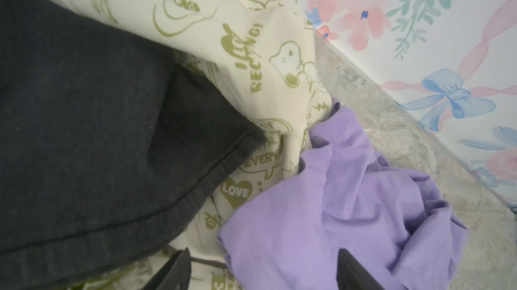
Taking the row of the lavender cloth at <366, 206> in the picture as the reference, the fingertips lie below it.
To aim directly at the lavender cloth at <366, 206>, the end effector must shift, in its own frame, down.
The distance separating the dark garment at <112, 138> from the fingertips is 8.9 centimetres.
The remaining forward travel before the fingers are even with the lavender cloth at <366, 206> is 14.3 centimetres.
